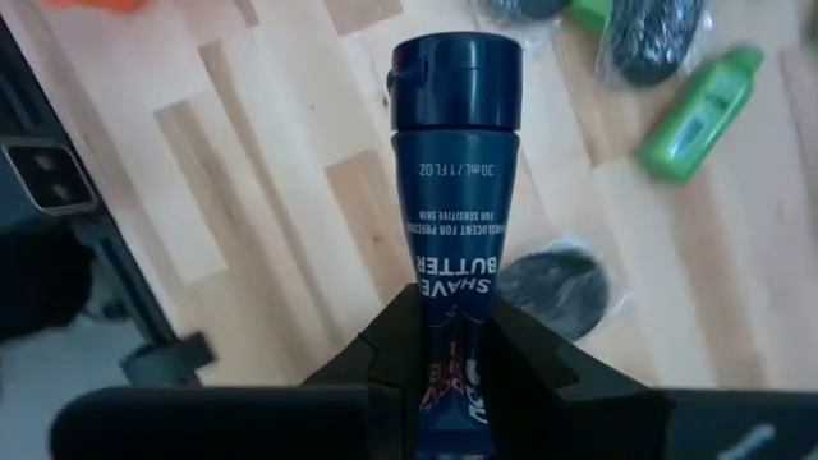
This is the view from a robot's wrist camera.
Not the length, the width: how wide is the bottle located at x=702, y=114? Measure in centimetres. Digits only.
3.7
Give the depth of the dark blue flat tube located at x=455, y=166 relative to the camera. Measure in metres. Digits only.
0.078
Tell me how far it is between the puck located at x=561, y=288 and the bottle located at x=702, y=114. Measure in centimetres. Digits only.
14.9
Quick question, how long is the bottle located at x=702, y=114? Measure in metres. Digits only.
0.109
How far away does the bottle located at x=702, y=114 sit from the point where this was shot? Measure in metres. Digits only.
0.273
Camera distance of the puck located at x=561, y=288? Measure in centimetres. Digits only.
30.5
